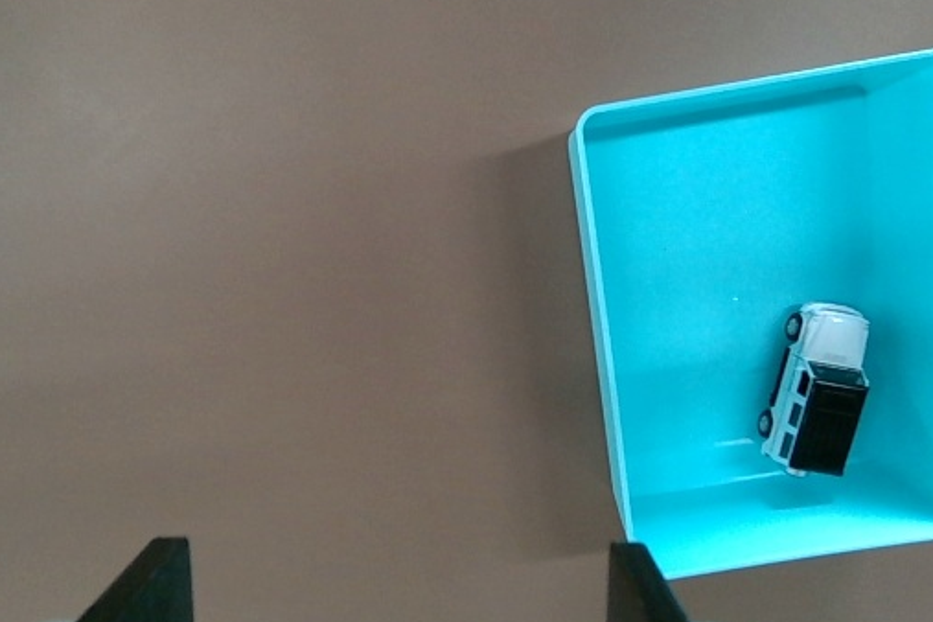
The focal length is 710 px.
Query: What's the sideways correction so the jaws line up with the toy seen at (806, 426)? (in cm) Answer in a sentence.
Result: The lateral move that lines the hand up with the toy seen at (806, 426) is 27.2 centimetres to the right.
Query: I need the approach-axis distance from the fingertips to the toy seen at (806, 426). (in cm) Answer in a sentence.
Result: The axial distance from the jaws to the toy seen at (806, 426) is 34.4 centimetres.
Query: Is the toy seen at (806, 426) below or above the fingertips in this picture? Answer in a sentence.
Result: The toy seen at (806, 426) appears above the fingertips in the picture.
